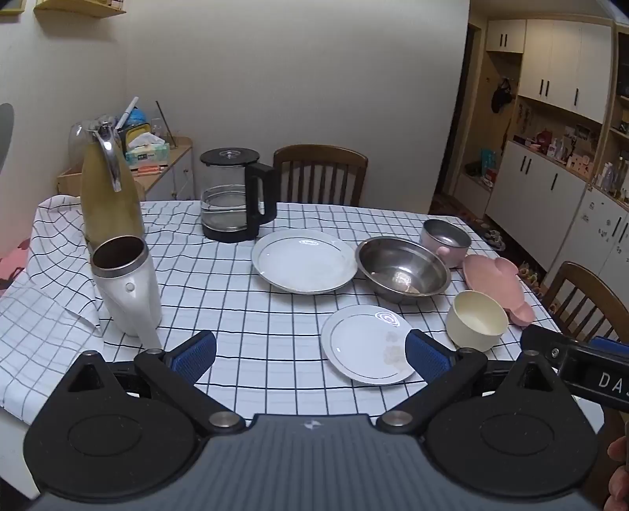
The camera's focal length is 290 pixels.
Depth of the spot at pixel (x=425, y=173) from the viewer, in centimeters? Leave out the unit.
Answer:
145.8
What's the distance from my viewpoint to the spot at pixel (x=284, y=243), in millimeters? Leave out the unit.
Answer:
635
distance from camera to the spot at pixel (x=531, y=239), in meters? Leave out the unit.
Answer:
1.957
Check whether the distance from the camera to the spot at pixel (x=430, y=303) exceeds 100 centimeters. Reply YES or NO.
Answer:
NO
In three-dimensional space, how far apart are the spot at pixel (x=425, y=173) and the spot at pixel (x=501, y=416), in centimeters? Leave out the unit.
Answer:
160.2
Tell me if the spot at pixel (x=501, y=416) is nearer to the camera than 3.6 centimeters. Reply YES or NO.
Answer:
NO
